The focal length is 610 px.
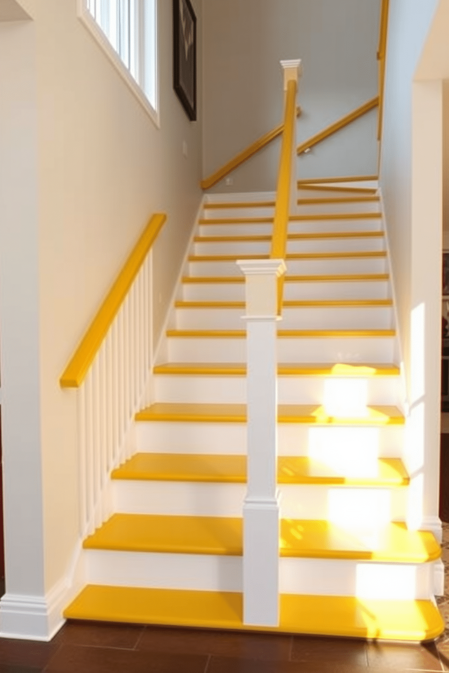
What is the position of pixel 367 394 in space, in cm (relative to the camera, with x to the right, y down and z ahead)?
(76, 31, 325)

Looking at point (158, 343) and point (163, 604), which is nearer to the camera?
point (163, 604)

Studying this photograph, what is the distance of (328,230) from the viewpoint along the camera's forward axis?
471cm

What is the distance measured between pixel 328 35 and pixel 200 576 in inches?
211

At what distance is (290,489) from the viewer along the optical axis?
8.67ft

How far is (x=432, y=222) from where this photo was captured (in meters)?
2.65

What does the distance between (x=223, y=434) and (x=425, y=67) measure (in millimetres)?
1860

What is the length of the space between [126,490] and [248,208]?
3027 mm

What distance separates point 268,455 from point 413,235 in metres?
1.19

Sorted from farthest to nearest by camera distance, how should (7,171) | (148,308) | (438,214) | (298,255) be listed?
(298,255) → (148,308) → (438,214) → (7,171)

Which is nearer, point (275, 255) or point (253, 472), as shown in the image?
point (253, 472)

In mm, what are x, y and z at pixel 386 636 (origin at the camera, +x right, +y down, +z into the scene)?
(569, 1053, 2145)

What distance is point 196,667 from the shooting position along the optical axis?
203 centimetres

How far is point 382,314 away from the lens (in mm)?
3775

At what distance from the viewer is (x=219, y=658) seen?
208 cm

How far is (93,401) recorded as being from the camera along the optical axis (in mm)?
2596

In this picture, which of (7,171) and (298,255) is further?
(298,255)

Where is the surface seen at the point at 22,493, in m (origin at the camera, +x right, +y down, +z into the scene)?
(-0.72, 0.56, 2.19)

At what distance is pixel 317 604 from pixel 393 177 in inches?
96.9

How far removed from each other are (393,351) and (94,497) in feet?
6.20

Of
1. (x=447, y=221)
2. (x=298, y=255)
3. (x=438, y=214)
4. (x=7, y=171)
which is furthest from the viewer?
(x=447, y=221)

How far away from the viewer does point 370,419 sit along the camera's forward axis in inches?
114

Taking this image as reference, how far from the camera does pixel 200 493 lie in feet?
8.82
